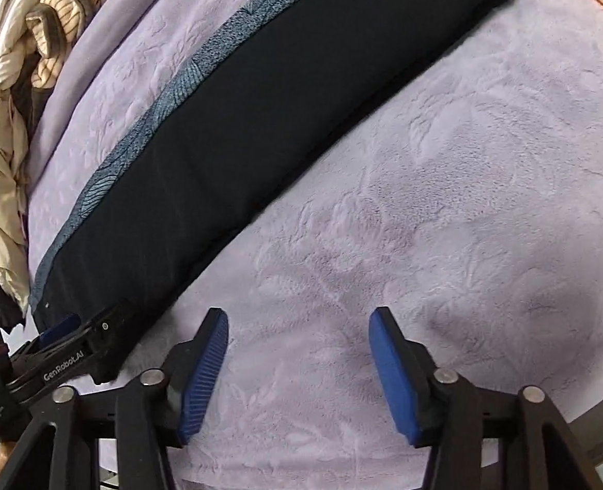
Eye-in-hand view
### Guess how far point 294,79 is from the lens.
18.1 cm.

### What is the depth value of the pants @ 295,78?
18.1 cm.

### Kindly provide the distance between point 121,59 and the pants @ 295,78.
24.8 cm.

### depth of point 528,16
11.1 cm.

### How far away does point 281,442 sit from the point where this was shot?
18.3 cm.

